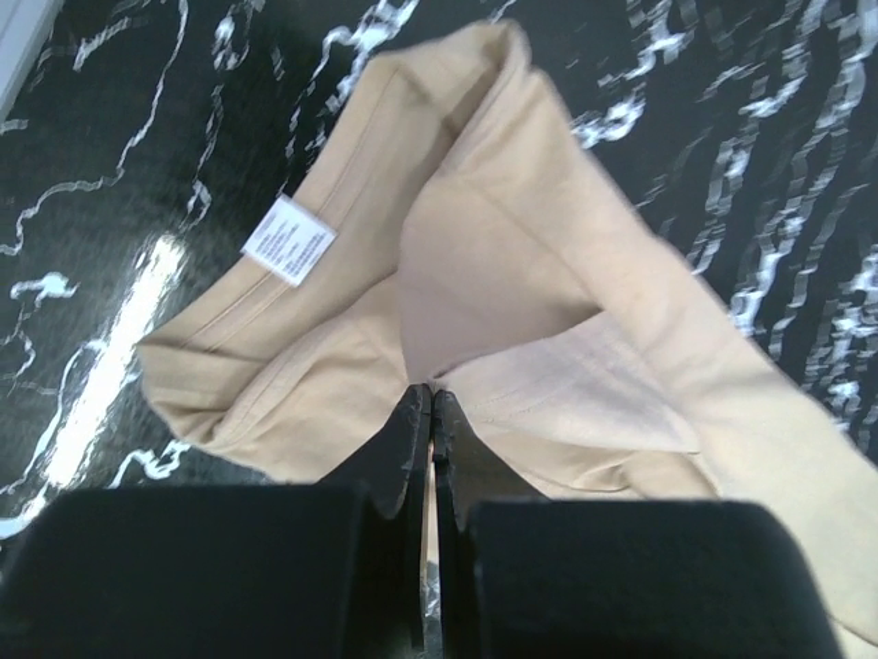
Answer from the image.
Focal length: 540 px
Query: answer left or right: which way must the white care label move to be horizontally centred in the image? Format: JSON
Result: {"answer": "right"}
Query: The white care label is fixed in place; which horizontal direction should the cloth at (491, 273) be shifted to reach it? Format: JSON
Result: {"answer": "left"}
Query: Does the white care label come in wider than 6 centimeters? Format: JSON
Result: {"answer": false}
